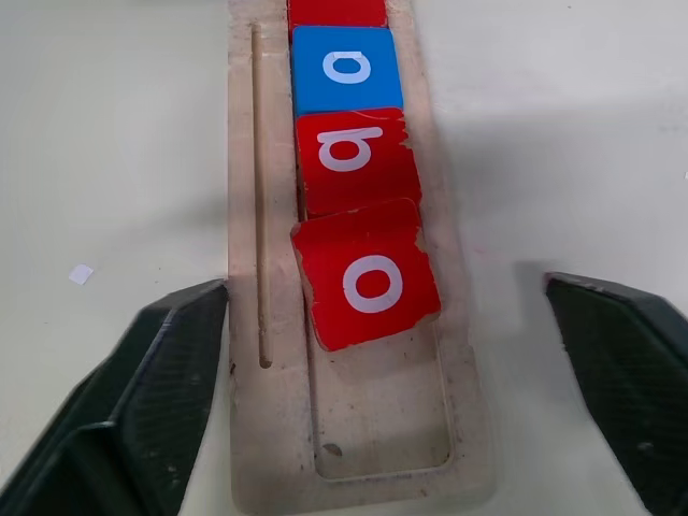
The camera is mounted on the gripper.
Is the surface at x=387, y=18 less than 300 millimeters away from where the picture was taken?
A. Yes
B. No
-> A.
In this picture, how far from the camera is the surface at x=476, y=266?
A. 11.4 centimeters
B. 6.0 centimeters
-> A.
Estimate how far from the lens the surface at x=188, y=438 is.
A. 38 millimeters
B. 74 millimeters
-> B.
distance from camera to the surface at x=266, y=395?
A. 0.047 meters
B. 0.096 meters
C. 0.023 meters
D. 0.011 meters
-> B.
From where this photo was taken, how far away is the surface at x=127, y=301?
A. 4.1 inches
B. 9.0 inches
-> A.
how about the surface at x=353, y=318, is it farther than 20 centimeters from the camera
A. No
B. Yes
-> A.
